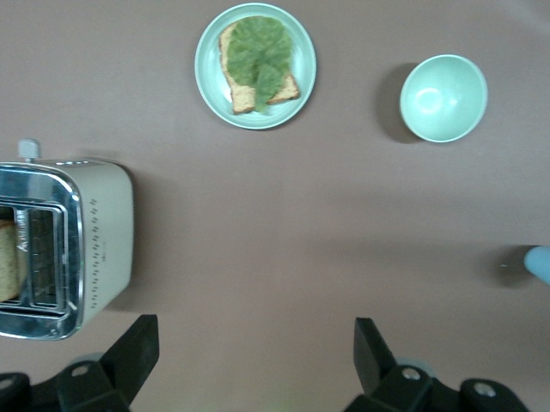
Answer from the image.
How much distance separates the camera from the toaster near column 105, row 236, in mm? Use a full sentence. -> In camera coordinates, the toaster near column 105, row 236 has a depth of 505 millimetres.
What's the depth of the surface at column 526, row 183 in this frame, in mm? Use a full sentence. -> The estimated depth of the surface at column 526, row 183 from the camera is 602 millimetres.
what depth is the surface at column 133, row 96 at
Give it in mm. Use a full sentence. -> The scene depth at the surface at column 133, row 96 is 582 millimetres.
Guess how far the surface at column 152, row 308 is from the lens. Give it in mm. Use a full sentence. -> The surface at column 152, row 308 has a depth from the camera of 653 millimetres.
